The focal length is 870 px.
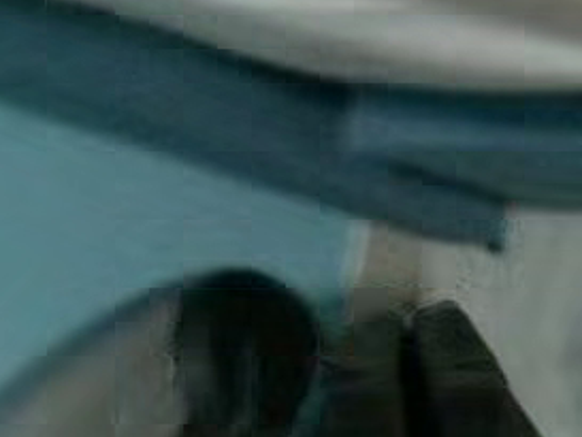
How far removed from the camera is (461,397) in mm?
77

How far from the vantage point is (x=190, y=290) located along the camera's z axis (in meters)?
0.380

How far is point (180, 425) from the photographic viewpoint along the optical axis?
33.3 cm

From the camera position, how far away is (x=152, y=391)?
32.6 cm

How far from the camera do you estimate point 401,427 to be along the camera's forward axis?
0.075m

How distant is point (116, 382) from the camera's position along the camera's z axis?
31.2 centimetres

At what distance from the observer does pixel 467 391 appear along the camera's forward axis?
0.256 ft
